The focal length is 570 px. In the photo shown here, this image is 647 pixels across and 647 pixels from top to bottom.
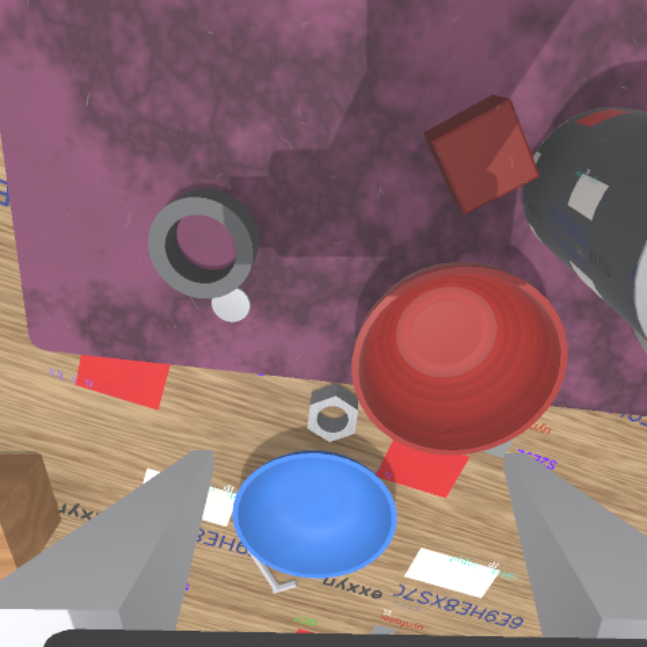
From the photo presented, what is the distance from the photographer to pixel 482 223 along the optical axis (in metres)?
0.265

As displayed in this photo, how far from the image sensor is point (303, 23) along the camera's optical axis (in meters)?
0.235

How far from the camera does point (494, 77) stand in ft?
0.785

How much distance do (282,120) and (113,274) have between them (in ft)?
0.371

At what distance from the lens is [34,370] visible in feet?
1.020

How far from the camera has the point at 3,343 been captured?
11.99 inches

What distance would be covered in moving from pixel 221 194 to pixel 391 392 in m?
0.126

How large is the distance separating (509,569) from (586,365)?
5.99 inches

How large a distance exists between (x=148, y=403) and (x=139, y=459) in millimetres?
40

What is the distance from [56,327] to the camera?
298mm

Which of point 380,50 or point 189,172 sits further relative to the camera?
point 189,172

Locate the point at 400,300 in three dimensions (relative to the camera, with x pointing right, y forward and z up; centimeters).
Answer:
(3.7, 27.2, 1.1)

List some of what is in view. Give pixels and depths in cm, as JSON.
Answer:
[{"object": "cube", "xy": [482, 152], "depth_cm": 22.1}, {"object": "nut", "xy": [332, 423], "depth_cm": 31.0}, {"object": "coin", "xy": [232, 305], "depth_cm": 28.6}, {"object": "can", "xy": [640, 223], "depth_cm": 15.2}, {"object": "hex key", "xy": [271, 579], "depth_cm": 36.5}, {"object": "bowl", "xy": [459, 358], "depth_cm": 29.0}]

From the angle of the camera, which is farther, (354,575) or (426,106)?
(354,575)

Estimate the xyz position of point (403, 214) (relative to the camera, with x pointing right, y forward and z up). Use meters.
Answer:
(0.038, 0.265, 0.051)

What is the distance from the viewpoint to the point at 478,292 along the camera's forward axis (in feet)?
0.897

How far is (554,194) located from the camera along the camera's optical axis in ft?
0.704

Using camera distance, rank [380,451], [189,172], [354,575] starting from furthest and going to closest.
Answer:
[354,575] > [380,451] > [189,172]
